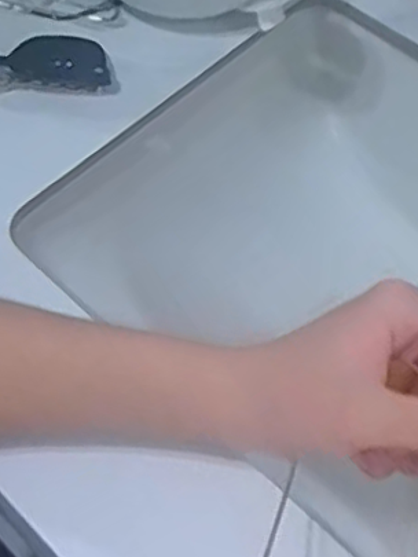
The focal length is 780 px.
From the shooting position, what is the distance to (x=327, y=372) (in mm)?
333

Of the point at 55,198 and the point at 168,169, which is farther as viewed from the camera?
the point at 168,169

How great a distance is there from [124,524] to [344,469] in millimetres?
155

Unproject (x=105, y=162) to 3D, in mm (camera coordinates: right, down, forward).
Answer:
(-68, -75, 500)

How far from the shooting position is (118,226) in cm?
53.5

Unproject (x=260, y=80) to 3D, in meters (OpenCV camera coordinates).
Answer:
(0.038, -0.145, 0.565)

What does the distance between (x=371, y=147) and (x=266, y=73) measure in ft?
0.376

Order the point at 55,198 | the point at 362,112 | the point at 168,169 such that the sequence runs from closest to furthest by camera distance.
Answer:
the point at 55,198, the point at 168,169, the point at 362,112

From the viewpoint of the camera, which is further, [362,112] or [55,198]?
[362,112]

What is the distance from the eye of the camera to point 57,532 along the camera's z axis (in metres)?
0.369

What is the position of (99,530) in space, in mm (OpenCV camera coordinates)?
(-52, 118, 373)

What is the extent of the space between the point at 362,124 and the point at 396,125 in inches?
1.06

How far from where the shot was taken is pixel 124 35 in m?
0.542

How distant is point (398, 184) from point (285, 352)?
337 mm

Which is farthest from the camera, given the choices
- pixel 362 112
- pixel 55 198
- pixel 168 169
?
pixel 362 112

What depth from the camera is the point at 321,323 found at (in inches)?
13.77

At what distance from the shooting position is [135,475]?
0.385 meters

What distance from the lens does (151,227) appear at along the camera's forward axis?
1.827 ft

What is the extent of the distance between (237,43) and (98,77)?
0.347 ft

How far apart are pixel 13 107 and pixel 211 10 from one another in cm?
15.3

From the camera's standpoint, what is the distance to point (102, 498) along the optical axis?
37.9 cm

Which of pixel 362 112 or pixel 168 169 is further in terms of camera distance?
pixel 362 112

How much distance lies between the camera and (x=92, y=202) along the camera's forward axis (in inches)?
20.03
